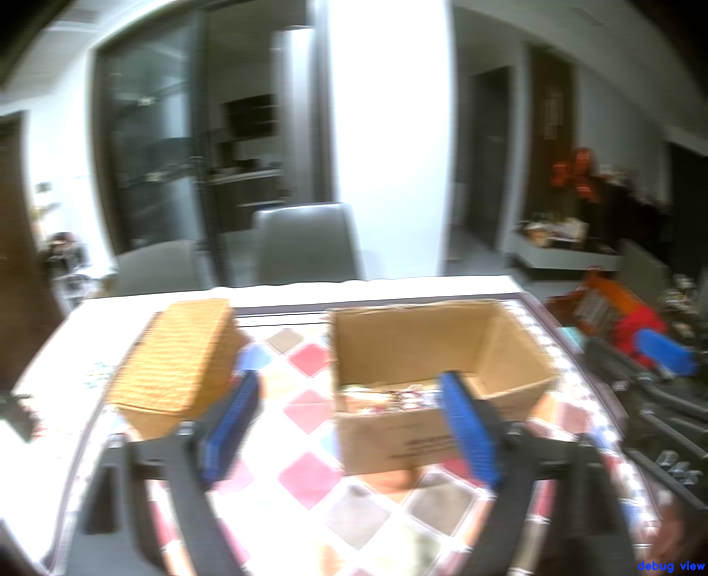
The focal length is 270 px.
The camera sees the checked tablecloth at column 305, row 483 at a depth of 27.5 centimeters.
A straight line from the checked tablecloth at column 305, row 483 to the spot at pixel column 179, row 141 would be 168.7 centimeters long.
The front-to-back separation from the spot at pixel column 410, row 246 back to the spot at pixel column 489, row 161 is 105.3 centimeters.
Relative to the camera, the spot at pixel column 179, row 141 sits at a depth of 112.3 centimeters.
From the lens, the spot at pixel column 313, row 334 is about 51.9 centimeters away.
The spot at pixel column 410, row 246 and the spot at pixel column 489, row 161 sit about 208.6 centimeters from each other.
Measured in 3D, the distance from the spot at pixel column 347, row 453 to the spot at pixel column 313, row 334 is 30.2 centimeters.
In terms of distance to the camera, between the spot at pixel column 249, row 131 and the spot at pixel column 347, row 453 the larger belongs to the spot at pixel column 249, row 131.
